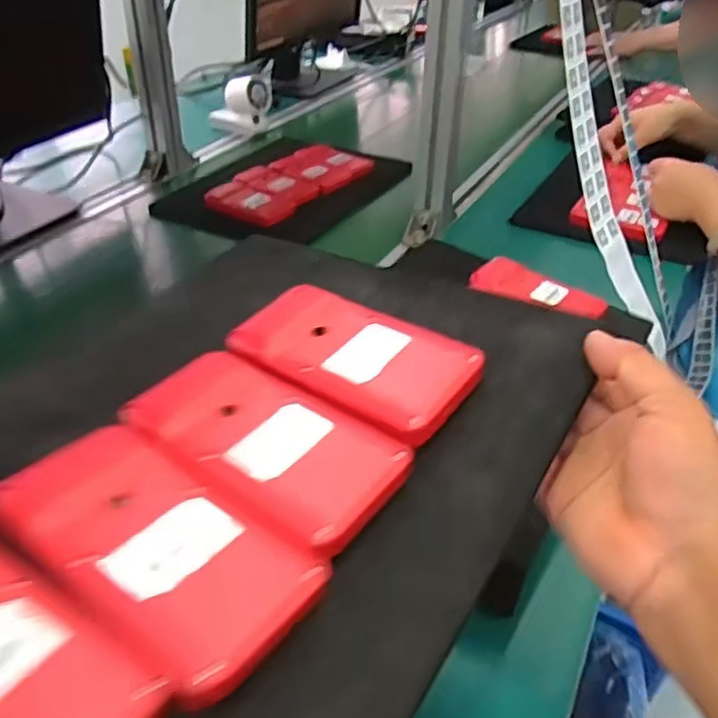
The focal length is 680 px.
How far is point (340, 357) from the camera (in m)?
0.331
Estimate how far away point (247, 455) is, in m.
0.291
